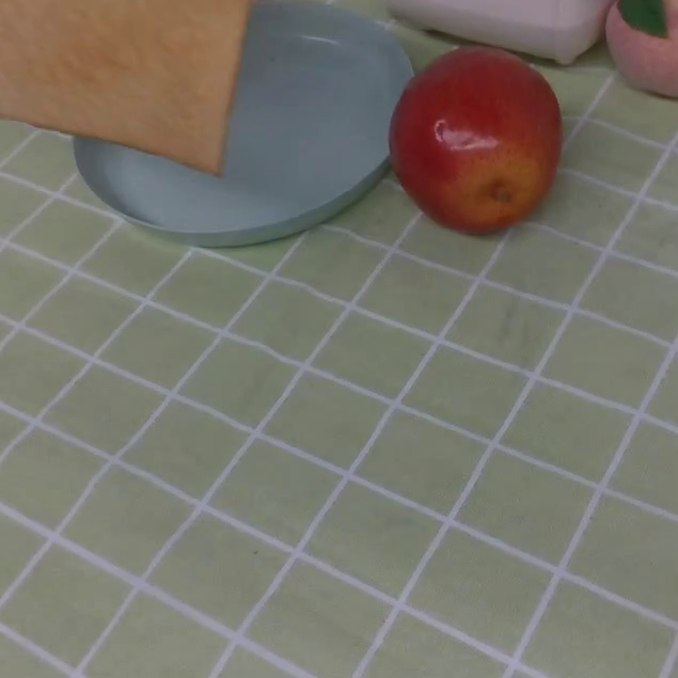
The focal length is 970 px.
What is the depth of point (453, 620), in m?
0.36
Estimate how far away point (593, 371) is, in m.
0.41
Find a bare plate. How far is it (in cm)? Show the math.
Position in the image: (325, 75)
Edges: (142, 224), (394, 37)
Apparent size = sqrt((394 - 142)**2 + (224 - 37)**2) = 314 px
True size ~ 17.5 cm
Distance from the camera = focal length * true size / apparent size = 970 * 17.5 / 314 = 54.1 cm
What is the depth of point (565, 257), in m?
0.45
